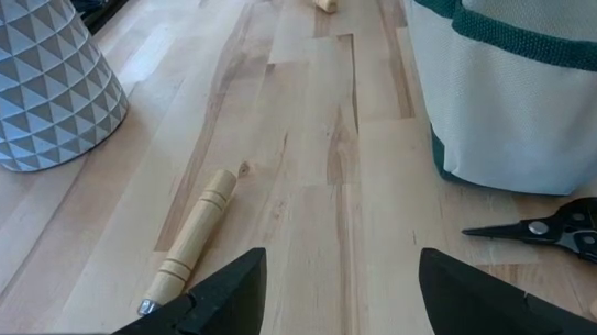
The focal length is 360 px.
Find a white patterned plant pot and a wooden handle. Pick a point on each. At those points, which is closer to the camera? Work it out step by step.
White patterned plant pot: pixel (43, 104), depth ≈ 26.7 cm
Wooden handle: pixel (175, 269), depth ≈ 19.4 cm
Depths: 19.4 < 26.7
Closer to the camera: wooden handle
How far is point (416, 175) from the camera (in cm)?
23.1
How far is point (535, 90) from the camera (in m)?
0.14
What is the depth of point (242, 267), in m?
0.09
